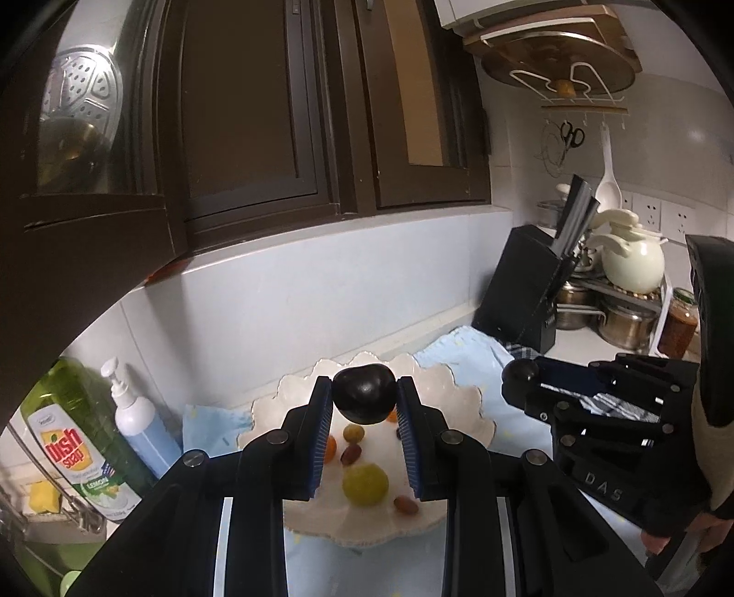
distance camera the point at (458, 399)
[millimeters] 323
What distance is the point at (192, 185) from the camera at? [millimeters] 374
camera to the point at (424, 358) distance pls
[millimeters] 489
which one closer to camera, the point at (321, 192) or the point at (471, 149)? point at (321, 192)
